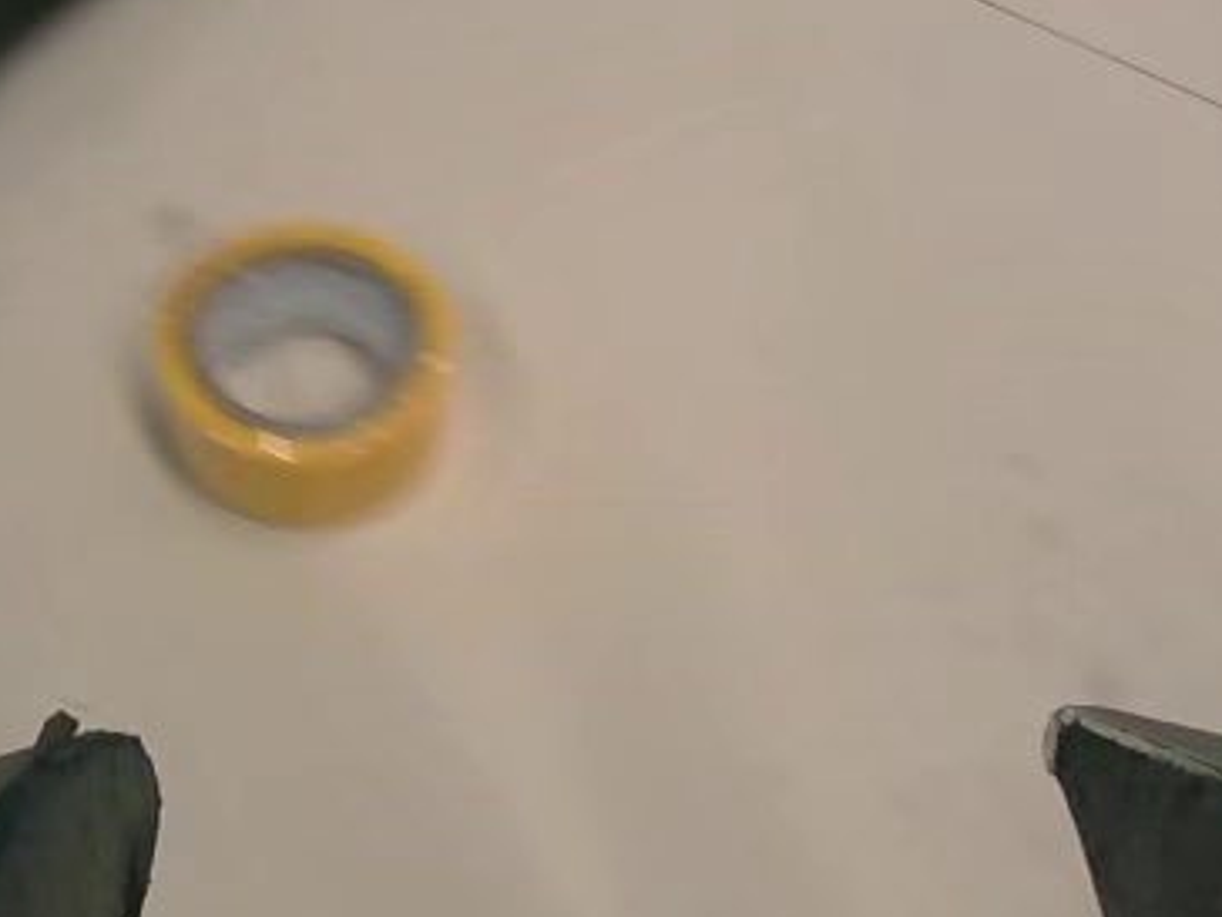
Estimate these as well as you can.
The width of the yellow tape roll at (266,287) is 4 centimetres.
